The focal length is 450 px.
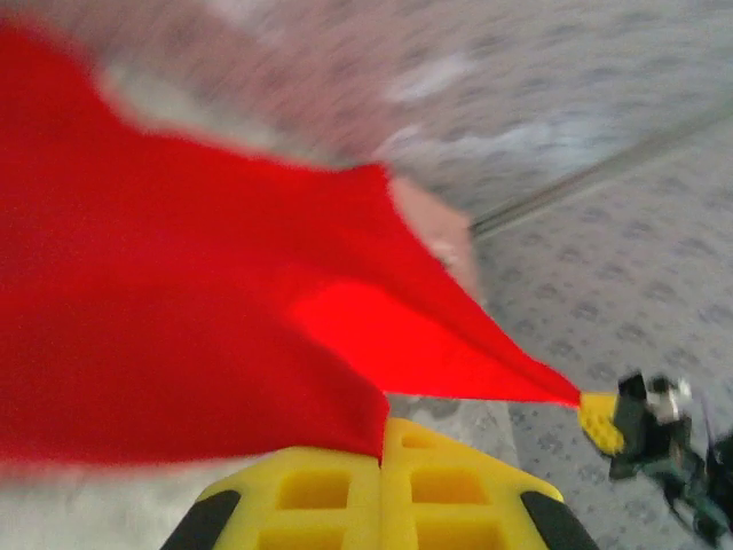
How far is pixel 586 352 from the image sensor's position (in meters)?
0.844

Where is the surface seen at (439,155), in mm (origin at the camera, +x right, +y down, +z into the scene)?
(115, -206, 768)

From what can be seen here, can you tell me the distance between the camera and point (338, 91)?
59.3 centimetres

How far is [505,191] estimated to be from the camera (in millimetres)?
927

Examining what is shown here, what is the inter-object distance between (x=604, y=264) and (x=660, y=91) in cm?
30.9

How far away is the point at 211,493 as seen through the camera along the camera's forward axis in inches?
2.49

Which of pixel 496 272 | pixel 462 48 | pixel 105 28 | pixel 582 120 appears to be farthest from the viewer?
pixel 496 272

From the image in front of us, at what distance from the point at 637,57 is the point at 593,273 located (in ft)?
1.286

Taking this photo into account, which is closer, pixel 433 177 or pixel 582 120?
pixel 582 120

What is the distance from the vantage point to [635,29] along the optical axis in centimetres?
55.0

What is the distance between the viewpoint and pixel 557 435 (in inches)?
33.93

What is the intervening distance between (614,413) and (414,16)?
0.490 meters

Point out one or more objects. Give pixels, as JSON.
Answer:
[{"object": "red t-shirt", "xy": [195, 332]}]

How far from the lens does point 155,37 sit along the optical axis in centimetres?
48.0

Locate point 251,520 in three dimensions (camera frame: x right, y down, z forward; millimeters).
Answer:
(-15, 31, 57)

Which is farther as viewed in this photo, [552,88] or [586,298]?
[586,298]

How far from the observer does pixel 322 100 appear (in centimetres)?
60.6
